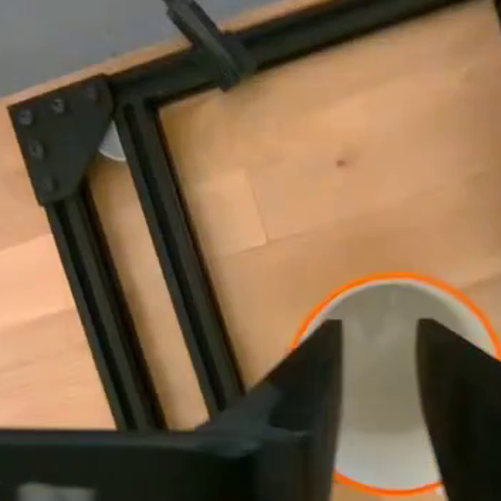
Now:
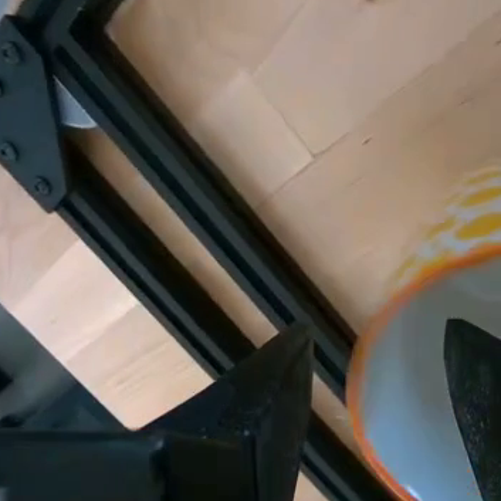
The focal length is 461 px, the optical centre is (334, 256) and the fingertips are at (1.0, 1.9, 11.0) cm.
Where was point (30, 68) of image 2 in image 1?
[99, 108]
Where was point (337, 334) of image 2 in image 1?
[236, 378]
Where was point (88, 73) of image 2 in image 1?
[142, 129]
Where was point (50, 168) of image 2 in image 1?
[67, 174]
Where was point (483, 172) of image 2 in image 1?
[368, 284]
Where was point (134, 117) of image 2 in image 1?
[159, 169]
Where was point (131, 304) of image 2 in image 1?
[55, 309]
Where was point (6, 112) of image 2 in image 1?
[56, 125]
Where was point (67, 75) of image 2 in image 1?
[123, 124]
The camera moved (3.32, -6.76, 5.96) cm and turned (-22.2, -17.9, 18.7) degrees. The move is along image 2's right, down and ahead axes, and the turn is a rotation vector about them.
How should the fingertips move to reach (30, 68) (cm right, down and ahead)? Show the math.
Same point in image 1: (99, 108)
Lens distortion: small
Without the rotation = (99, 108) rotated by (22.2, 17.9, -18.7) degrees = (169, -17)
Shift in x = 169 - 30 = 139 px
Pixels from centre = 169 - 334 = -165 px
Depth = (focal length × move right - pixels from centre × move ahead) / shift = (461 × 3.32 - (-165) × 5.96) / 139 = (1530.52 - (-983.4)) / 139 = 2513.92 / 139 = 18.1 cm
Right of the camera ≈ -12.1 cm
Down from the camera ≈ -7.5 cm
Offset = (right, down, depth) - fingertips = (-12.1, -7.5, 18.1) - (1.0, 1.9, 11.0) = (-13.1, -9.4, 7.1) cm
Between the fingers? no
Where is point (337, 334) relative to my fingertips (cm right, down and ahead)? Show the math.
Same point in image 1: (236, 378)
Lens distortion: small
Without the rotation = (236, 378) rotated by (22.2, 17.9, -18.7) degrees = (395, 198)
Shift in y = 198 - 334 = -136 px
Pixels from centre = 198 - 256 = -58 px
Depth = (focal length × move down - pixels from centre × move ahead) / shift = (461 × (-6.76) - (-58) × 5.96) / (-136) = (-3116.36 - (-345.68)) / (-136) = -2770.68 / (-136) = 20.4 cm
Right of the camera = (x - centre x) × depth / focal length = (337 - 334) × 20.4 / 461 = 0.1 cm
Down from the camera = (y - centre y) × depth / focal length = (334 - 256) × 20.4 / 461 = 3.5 cm
Offset = (right, down, depth) - fingertips = (0.1, 3.5, 20.4) - (1.0, 1.9, 11.0) = (-0.9, 1.6, 9.4) cm
Between the fingers? no
